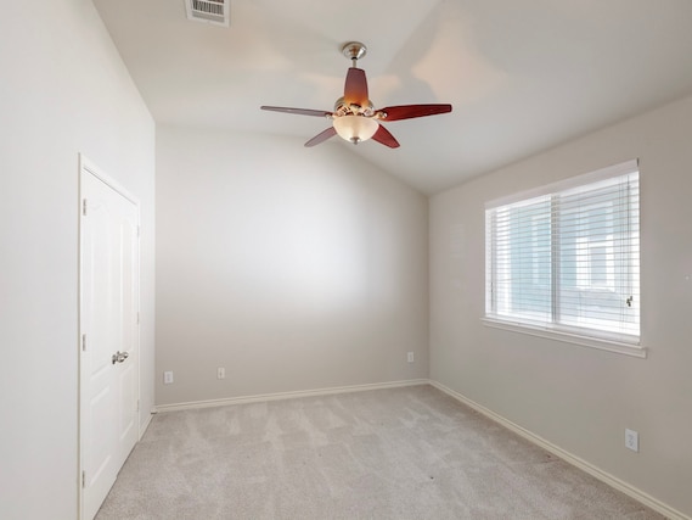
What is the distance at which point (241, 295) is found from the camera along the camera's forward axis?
3.97 m

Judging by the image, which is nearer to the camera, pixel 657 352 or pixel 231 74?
pixel 657 352

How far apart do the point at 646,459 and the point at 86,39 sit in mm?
4098

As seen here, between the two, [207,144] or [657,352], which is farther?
[207,144]

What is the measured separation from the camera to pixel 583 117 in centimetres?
253

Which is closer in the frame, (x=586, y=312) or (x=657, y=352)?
(x=657, y=352)

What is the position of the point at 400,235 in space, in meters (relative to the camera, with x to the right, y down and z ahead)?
(0.68, -0.31, 4.62)

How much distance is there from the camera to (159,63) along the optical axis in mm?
2644

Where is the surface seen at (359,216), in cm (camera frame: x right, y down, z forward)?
(16, -53, 445)

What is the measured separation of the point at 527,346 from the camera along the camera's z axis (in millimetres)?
3235

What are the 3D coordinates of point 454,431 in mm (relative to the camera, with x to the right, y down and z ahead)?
(964, 1535, 3306)

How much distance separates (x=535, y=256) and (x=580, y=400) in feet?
3.89

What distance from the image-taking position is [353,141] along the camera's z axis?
7.23 ft

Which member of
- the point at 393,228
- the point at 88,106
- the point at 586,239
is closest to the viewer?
the point at 88,106

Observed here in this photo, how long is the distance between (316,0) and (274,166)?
220 cm

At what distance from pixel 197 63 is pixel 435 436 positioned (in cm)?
356

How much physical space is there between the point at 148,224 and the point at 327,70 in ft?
7.18

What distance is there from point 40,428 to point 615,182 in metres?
3.53

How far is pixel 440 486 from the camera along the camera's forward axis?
249 cm

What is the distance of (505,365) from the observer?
347cm

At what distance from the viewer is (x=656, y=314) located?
7.51 ft

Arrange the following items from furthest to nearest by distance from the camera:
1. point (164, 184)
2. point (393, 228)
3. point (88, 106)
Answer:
point (393, 228) > point (164, 184) > point (88, 106)

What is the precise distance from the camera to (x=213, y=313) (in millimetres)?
3869
